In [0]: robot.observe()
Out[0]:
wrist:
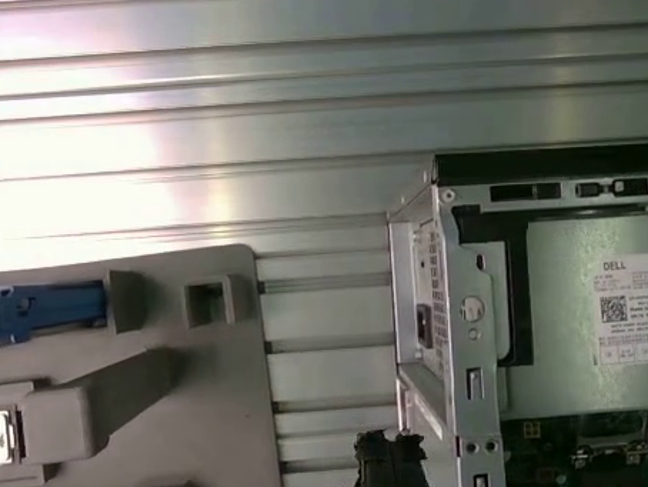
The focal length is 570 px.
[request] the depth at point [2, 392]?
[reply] 35.7 cm
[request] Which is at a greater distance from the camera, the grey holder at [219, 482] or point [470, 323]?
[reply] the grey holder at [219, 482]
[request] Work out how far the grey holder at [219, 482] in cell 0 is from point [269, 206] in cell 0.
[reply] 18.2 cm
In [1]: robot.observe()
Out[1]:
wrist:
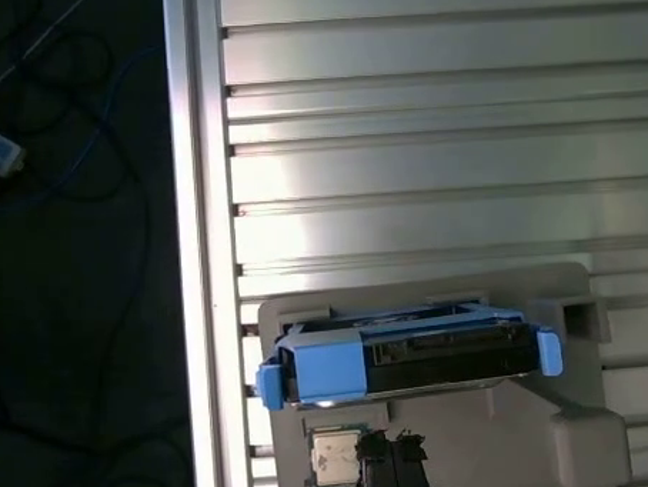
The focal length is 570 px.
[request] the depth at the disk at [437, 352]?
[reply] 21.5 cm
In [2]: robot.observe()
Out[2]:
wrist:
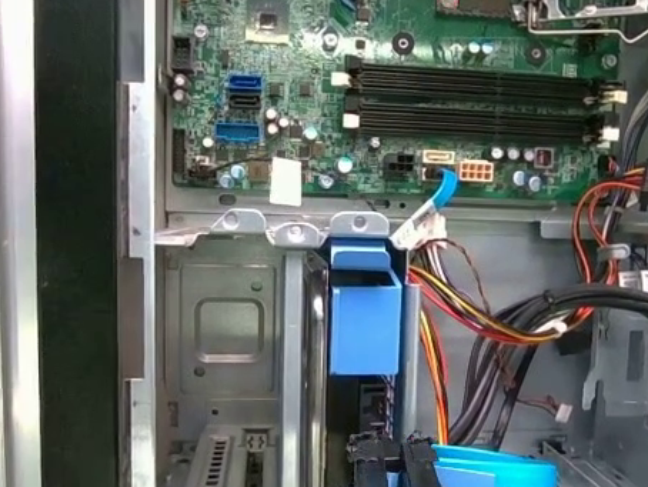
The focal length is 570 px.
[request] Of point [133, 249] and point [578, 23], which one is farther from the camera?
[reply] point [578, 23]
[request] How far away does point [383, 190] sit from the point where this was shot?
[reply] 31.2 cm
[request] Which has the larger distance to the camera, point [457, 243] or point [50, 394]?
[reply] point [457, 243]
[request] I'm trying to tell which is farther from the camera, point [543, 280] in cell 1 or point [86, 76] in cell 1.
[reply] point [86, 76] in cell 1
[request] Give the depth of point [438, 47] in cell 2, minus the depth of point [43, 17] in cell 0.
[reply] -7.2 cm
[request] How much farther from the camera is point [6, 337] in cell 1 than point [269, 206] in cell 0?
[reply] 80.4 cm
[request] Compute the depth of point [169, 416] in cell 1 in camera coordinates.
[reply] 116.5 cm
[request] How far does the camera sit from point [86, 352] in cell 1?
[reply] 117.5 cm
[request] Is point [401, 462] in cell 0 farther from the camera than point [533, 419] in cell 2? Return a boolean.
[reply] false
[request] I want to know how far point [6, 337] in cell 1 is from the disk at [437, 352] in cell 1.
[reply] 120.2 cm
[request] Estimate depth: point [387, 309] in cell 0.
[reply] 37.1 cm
